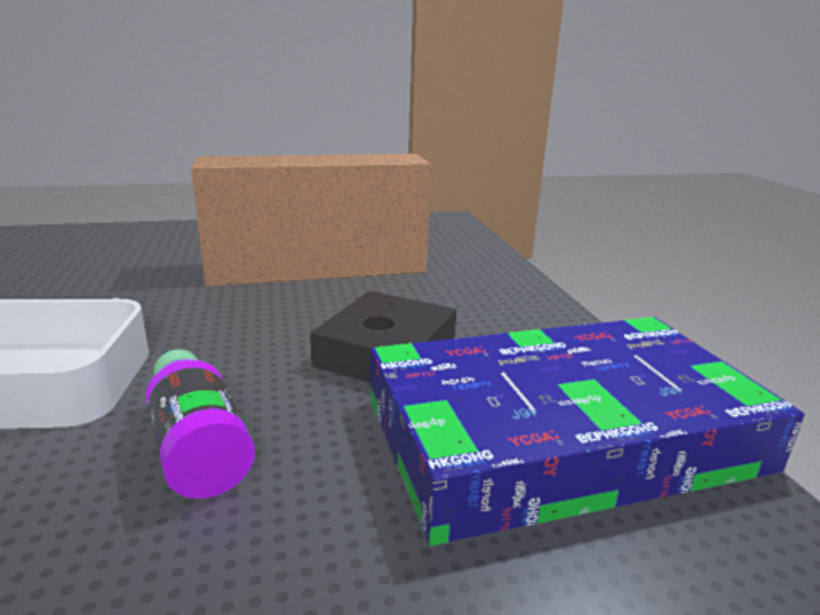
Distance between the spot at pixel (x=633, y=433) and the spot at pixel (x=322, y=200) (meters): 0.398 m
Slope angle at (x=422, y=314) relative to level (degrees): 0°
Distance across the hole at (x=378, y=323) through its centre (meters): 0.026 m
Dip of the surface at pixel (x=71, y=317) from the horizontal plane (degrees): 90°
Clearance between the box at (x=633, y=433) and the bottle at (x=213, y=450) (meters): 0.083 m
